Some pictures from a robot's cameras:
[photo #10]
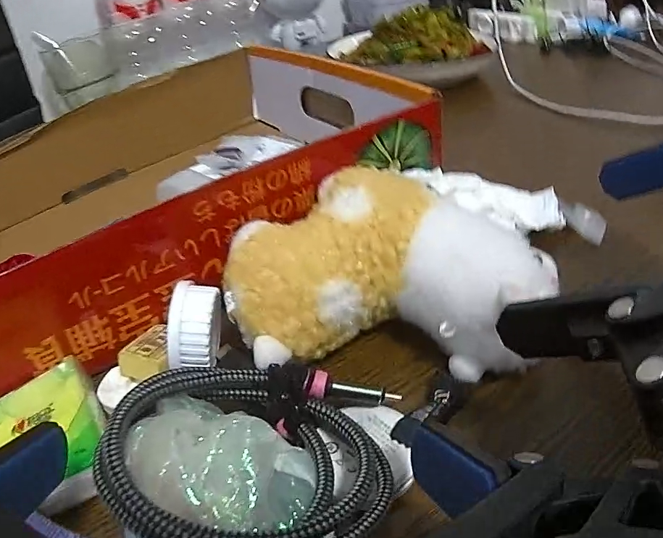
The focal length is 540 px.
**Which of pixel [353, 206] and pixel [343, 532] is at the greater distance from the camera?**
Pixel [353, 206].

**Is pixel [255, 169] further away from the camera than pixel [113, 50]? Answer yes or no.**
No.

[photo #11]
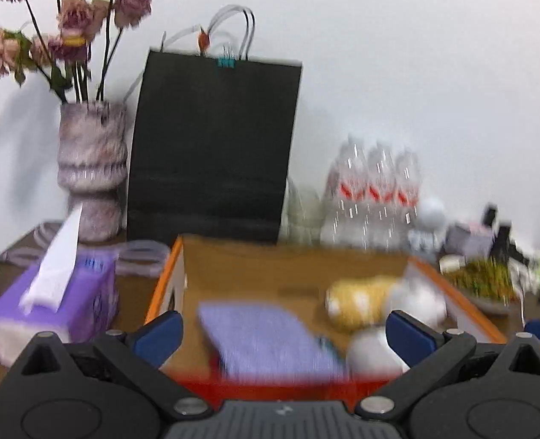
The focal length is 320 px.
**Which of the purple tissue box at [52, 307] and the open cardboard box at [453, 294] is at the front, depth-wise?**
The purple tissue box.

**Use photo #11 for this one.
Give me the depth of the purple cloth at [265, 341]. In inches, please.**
About 10.3 inches.

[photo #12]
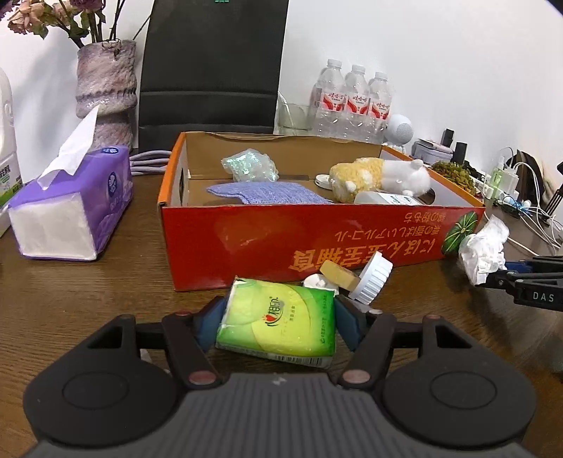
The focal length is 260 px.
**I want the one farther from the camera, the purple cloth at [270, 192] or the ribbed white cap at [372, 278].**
The purple cloth.

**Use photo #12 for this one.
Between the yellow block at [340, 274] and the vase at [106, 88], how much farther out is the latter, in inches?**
About 5.9 inches.

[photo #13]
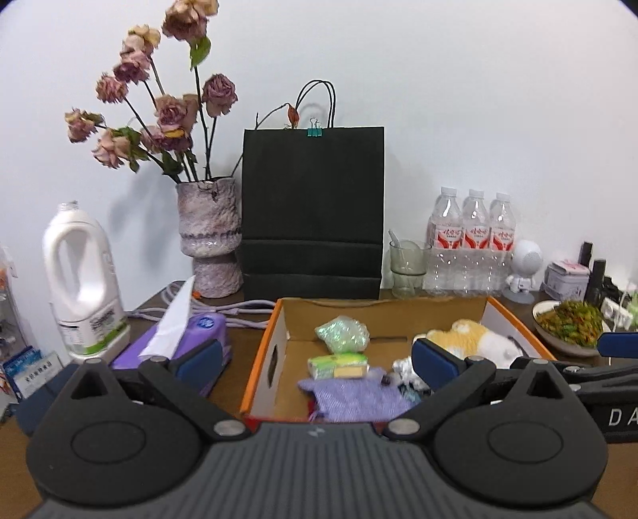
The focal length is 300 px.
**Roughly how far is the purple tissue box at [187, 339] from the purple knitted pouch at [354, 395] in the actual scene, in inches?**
About 7.7 inches.

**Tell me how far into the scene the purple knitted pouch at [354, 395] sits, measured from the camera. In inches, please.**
About 10.7 inches.

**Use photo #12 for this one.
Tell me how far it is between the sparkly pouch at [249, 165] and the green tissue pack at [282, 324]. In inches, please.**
About 9.1 inches.

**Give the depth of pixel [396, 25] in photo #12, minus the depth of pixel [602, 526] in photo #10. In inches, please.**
15.7 inches.

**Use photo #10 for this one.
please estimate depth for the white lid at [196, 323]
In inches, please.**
About 8.3 inches.

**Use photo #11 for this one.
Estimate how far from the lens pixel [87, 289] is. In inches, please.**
About 10.1 inches.

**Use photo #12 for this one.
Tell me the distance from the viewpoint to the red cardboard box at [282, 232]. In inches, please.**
About 7.0 inches.

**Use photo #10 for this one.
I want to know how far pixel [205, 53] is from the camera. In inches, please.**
About 24.2 inches.

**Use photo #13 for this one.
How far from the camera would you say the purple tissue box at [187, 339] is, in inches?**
About 12.4 inches.

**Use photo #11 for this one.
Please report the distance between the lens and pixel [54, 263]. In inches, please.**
About 9.5 inches.

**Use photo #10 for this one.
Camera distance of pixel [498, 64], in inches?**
About 22.3 inches.

